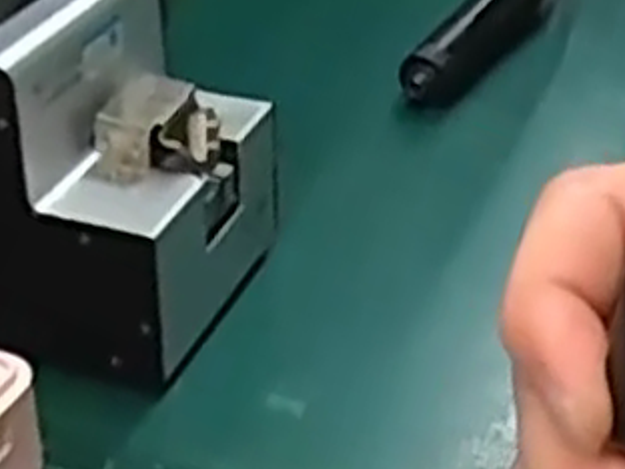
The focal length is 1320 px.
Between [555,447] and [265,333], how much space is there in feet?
1.919

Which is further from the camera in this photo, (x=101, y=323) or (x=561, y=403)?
(x=101, y=323)

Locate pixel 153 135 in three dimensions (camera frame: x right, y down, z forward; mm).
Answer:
(-67, -42, 568)

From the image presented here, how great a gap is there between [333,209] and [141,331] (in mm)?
257

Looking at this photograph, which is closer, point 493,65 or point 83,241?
point 83,241

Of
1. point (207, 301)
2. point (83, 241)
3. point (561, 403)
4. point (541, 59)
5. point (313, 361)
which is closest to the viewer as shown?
point (561, 403)

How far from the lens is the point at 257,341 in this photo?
0.787 m

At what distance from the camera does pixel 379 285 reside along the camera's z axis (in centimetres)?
80.5

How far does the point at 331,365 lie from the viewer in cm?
80.0

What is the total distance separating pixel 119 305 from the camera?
1.847ft

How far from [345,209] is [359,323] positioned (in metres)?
0.069

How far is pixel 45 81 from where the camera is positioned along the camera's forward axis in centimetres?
54.4

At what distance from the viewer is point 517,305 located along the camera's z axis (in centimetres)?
21.2

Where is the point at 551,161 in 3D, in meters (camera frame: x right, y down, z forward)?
(0.152, -0.046, 0.832)

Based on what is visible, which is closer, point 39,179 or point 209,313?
point 39,179

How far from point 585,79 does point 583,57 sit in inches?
1.10

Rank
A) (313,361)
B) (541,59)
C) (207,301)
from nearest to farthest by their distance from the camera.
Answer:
1. (207,301)
2. (313,361)
3. (541,59)

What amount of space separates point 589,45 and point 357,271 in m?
0.266

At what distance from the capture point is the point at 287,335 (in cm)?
79.4

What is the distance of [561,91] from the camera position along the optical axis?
2.874 feet

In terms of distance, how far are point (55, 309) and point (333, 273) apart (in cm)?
25.5

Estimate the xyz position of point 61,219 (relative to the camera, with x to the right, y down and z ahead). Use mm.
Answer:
(-100, -7, 550)

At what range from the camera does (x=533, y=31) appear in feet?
2.977
